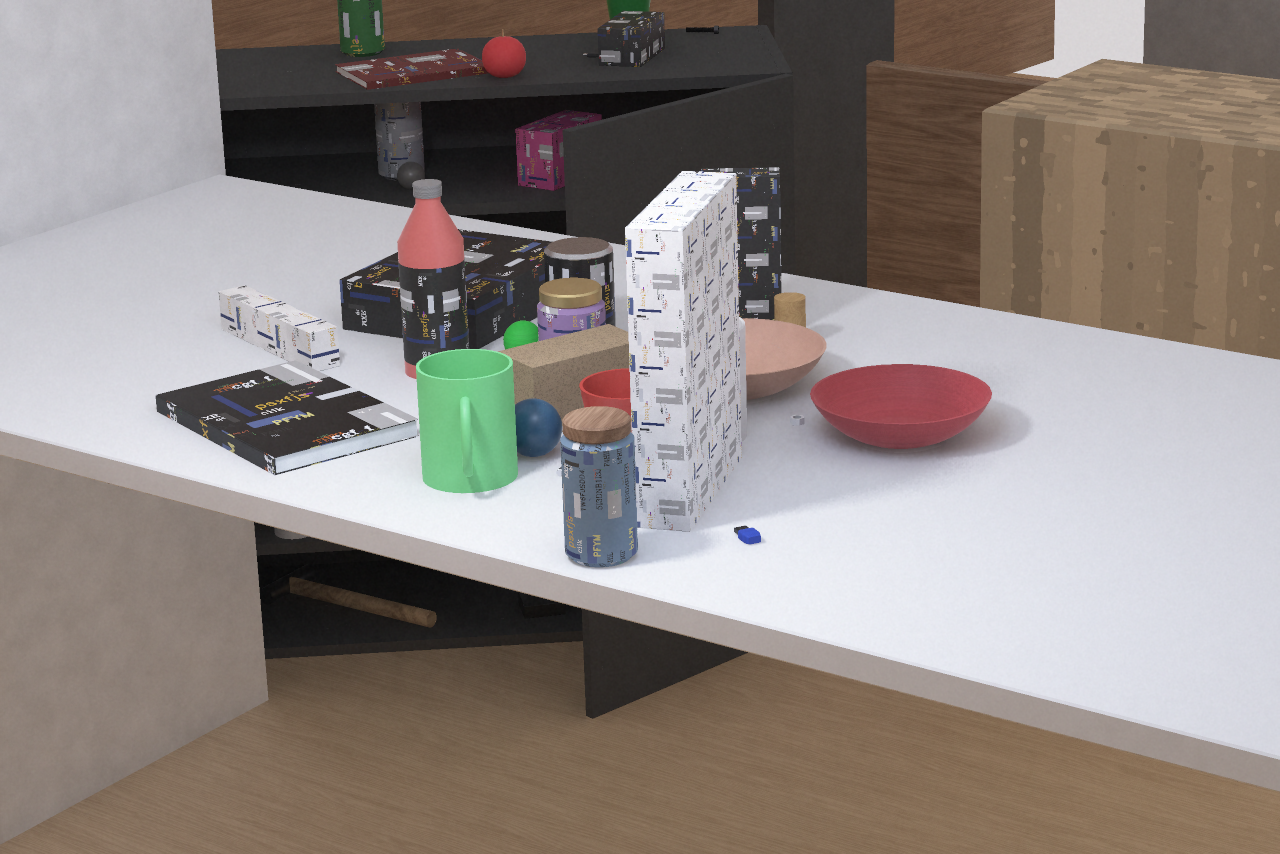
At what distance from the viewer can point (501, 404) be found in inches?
106.33

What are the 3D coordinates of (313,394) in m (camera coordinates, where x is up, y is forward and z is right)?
(0.033, 2.936, -0.332)

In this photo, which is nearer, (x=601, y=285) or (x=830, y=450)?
(x=830, y=450)

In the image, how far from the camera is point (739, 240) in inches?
121.32

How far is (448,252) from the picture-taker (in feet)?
9.779

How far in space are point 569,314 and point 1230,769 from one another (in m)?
1.009

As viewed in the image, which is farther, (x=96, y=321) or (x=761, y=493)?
(x=96, y=321)

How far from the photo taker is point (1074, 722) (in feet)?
7.392

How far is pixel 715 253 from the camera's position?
103.41 inches

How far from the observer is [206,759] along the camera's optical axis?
3.943 metres

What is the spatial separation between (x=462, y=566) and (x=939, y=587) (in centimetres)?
43.4

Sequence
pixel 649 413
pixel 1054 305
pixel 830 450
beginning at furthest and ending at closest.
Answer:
pixel 1054 305
pixel 830 450
pixel 649 413

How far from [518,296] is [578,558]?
0.693 meters

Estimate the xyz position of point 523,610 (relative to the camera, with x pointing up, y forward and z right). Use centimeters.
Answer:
(-27.5, 432.0, -17.4)

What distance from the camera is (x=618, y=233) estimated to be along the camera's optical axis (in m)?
3.835

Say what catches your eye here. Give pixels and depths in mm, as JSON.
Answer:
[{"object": "box", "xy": [279, 328], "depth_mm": 3094}, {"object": "bottle", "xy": [431, 279], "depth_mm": 2984}]

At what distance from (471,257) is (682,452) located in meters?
0.726

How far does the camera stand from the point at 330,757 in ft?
12.917
